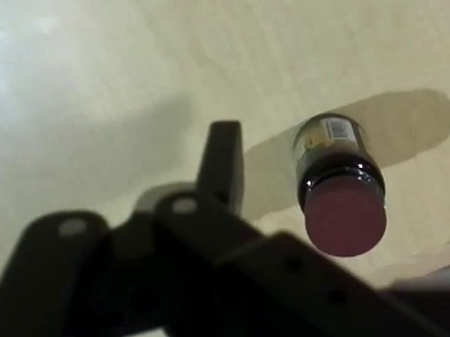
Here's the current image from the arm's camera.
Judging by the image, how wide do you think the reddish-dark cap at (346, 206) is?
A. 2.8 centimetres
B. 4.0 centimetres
B

